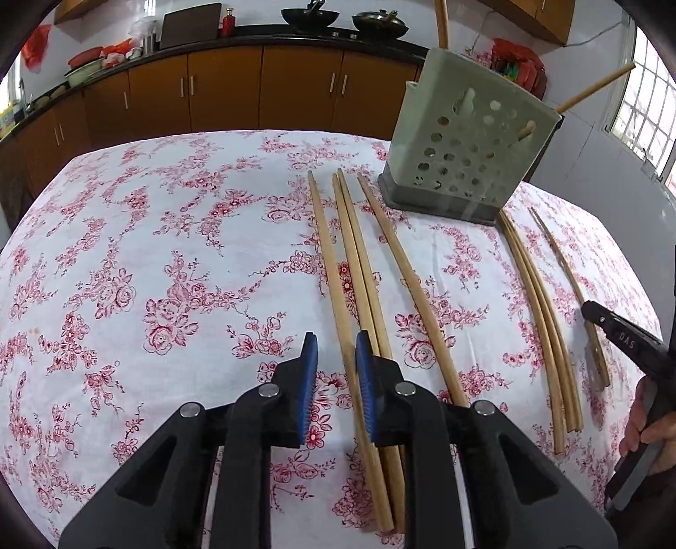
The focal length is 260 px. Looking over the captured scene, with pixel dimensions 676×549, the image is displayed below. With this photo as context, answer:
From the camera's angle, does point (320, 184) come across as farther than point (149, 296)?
Yes

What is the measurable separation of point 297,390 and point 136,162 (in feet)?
1.03

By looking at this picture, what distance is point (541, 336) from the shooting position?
15.6 centimetres

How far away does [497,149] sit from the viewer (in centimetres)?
17.0

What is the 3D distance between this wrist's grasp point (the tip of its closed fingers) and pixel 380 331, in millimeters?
28

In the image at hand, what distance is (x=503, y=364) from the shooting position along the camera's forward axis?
0.461 feet

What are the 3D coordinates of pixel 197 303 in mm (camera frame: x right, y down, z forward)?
(-81, 17, 136)

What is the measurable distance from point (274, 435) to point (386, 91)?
1.43 m

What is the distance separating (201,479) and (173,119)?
155.5cm

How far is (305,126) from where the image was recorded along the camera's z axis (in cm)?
120.4

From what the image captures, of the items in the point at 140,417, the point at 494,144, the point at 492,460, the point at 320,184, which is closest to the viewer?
the point at 492,460

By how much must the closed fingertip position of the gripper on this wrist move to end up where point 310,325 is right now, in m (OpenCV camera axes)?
(-0.014, -0.007, 0.010)

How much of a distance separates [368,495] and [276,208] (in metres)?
0.20

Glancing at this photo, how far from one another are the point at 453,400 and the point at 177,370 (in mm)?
148

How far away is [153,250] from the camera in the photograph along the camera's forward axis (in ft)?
0.50

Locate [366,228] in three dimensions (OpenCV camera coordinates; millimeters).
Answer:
(23, -36, 200)

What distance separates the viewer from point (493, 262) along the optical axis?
0.663ft

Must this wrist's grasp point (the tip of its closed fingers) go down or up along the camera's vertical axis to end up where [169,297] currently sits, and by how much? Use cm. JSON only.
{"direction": "up", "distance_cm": 2.1}

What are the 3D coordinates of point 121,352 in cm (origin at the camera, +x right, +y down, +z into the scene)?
(-12.2, 4.4, 10.5)

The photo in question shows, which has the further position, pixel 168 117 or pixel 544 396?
pixel 168 117

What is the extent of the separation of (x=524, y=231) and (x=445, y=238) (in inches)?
5.67

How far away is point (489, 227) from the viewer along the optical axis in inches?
9.42

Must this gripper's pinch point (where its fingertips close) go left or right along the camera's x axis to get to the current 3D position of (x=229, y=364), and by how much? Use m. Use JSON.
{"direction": "left", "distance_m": 0.054}

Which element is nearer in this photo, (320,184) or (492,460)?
(492,460)

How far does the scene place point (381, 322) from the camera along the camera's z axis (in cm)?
14.7

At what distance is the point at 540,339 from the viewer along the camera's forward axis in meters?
0.16

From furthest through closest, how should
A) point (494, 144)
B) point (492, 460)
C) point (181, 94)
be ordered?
point (181, 94)
point (494, 144)
point (492, 460)
